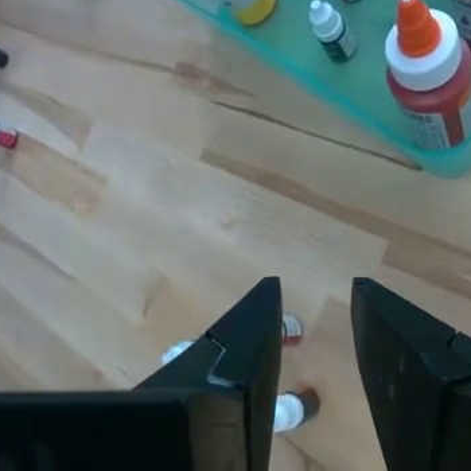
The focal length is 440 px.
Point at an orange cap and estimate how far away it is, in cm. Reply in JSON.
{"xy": [417, 26], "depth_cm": 15.1}
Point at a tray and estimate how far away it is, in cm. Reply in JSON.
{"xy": [295, 53], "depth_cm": 30.6}
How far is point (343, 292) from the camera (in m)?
0.26
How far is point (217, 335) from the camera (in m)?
0.07
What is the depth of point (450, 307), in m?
0.23
